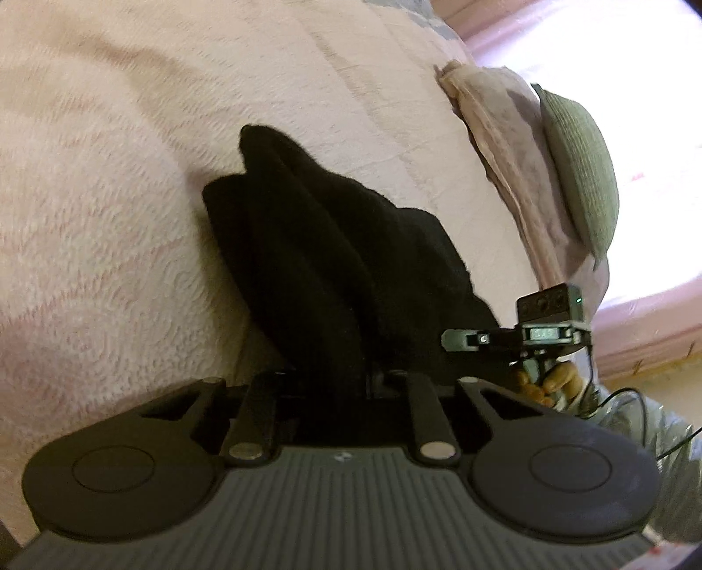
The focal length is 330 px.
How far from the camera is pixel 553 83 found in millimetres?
1123

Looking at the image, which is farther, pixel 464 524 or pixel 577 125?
pixel 577 125

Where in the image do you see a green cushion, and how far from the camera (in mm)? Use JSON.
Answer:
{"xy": [578, 166], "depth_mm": 586}

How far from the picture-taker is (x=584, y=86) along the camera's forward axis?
103.0 centimetres

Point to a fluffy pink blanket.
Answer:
(109, 219)

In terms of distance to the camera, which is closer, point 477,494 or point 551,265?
point 477,494

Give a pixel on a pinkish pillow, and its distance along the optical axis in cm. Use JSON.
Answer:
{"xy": [504, 166], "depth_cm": 64.3}

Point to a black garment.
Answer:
(329, 245)

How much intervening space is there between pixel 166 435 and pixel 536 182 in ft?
2.656

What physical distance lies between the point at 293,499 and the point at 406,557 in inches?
0.92

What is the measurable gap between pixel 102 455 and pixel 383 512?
63 millimetres

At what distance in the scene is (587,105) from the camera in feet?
3.517

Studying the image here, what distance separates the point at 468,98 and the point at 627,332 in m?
1.891

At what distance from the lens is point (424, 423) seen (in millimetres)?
74

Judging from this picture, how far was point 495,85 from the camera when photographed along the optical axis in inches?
23.49

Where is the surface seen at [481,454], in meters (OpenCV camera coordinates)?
(0.029, 0.037, 0.061)

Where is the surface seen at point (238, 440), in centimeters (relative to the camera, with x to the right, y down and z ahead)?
(-2.5, 3.5, 6.6)

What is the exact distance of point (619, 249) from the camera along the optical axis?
1344mm

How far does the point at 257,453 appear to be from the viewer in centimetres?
6.2

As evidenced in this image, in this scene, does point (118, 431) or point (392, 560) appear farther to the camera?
point (118, 431)

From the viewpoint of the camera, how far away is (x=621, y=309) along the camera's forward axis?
1.479 m
